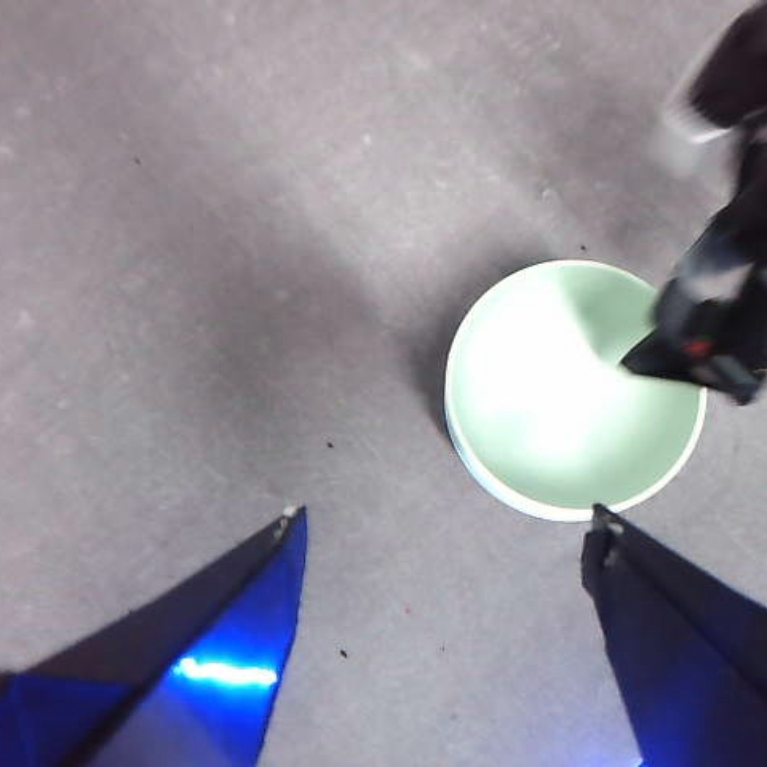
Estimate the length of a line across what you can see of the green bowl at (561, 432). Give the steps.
Physical span ≈ 15.1 cm
Edge pixels: (511, 277), (624, 508)
Span in the image = sqrt((624 - 511)^2 + (508 - 277)^2) = 257 px
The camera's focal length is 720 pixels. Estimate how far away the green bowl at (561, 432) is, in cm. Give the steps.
Distance = focal length * physical span / span in the image = 720 * 15.1 / 257 = 42.3 cm
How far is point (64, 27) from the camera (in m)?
0.53
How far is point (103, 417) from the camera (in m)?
0.45
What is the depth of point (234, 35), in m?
0.53
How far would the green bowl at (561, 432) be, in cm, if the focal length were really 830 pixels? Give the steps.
Distance = focal length * physical span / span in the image = 830 * 15.1 / 257 = 48.8 cm
